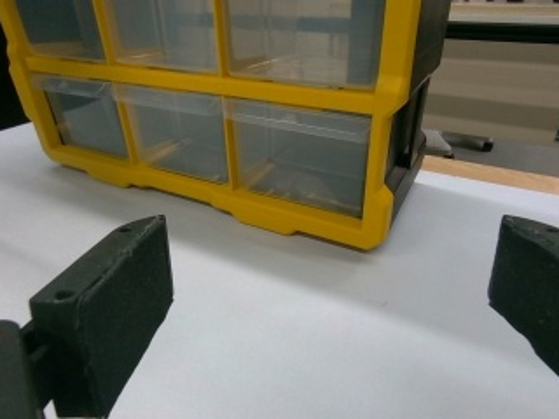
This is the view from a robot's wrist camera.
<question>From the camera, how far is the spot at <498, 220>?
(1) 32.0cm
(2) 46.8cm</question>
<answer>1</answer>
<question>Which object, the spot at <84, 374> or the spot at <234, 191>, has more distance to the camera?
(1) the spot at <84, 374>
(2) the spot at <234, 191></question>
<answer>2</answer>
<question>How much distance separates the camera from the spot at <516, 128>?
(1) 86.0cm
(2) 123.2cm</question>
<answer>2</answer>
